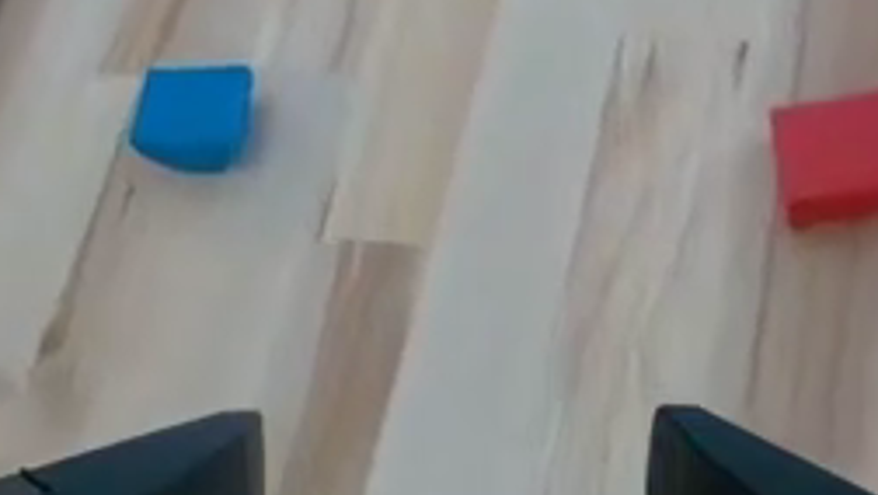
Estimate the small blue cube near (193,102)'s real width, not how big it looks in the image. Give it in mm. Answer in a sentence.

The true width of the small blue cube near (193,102) is 40 mm.

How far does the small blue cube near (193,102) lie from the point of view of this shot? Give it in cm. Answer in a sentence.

The estimated depth of the small blue cube near (193,102) from the camera is 39 cm.

